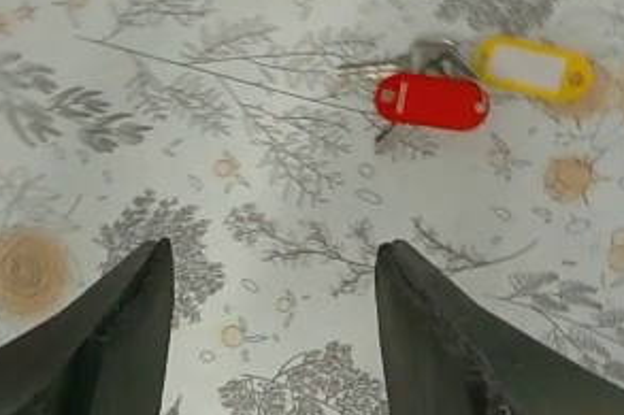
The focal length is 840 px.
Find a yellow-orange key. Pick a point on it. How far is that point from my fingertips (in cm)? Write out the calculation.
Where the fingertips would meet: pixel (276, 256), depth ≈ 14.9 cm
Yellow-orange key: pixel (550, 73), depth ≈ 34.6 cm
Forward = object depth - fingertip depth = 34.6 - 14.9 = 19.7 cm
Right of the fingertips ≈ 11.3 cm
Down from the fingertips ≈ -5.1 cm
Straight-line distance = √(forward² + right² + down²) = √(19.7² + 11.3² + (-5.1)²) = 23.3 cm
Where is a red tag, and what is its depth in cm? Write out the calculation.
Position in the image: (435, 101)
Edges: (375, 94), (489, 108)
Size in the image = √((489 - 375)² + (108 - 94)²) = 115 px
Actual size ≈ 4.8 cm
Depth = focal length × actual size / size in the image = 840 × 4.8 / 115 = 35.1 cm
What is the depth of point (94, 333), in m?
0.098
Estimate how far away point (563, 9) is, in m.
0.357
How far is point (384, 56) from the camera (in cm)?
36.4
